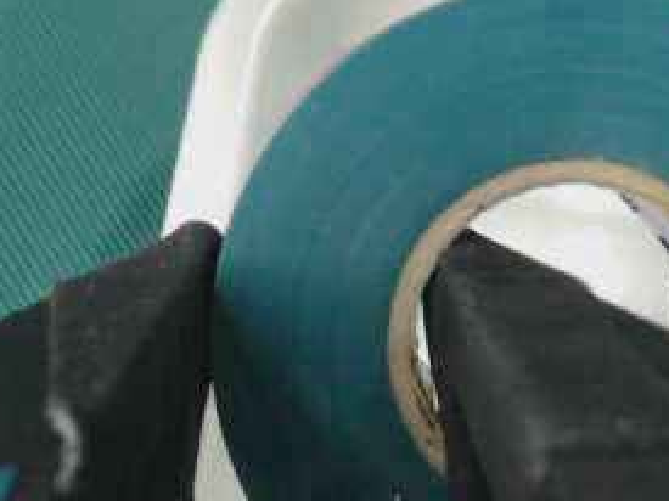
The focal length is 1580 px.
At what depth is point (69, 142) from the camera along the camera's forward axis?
10.09 inches

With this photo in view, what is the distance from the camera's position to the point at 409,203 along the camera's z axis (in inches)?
5.21

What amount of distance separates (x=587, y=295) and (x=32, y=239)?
14.0cm

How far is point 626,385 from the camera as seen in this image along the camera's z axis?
10.1 cm

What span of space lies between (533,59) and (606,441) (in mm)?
49

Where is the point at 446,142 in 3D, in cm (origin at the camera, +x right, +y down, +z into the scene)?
(0.9, -0.9, 13.3)

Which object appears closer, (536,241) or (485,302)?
(485,302)

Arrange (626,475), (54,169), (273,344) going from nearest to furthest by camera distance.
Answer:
(626,475) → (273,344) → (54,169)

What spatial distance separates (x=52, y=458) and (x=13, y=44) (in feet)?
0.59

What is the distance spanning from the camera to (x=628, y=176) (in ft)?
0.43

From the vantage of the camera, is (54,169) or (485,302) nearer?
(485,302)

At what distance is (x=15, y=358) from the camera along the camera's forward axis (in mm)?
108

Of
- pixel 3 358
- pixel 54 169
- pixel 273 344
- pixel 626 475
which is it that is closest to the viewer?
pixel 626 475

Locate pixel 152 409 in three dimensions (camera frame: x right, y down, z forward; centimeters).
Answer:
(-1.4, 1.2, 12.0)

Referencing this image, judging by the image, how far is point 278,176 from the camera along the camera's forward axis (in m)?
0.13

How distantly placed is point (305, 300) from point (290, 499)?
0.02 meters

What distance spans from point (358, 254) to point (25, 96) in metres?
0.14

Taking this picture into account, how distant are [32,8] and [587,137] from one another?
154 mm

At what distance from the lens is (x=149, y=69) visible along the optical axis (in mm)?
264

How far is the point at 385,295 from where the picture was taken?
13.2 centimetres

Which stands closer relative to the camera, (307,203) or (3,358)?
(3,358)

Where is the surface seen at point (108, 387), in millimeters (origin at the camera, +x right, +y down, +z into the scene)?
(-14, 9, 101)

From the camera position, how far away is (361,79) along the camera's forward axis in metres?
0.14
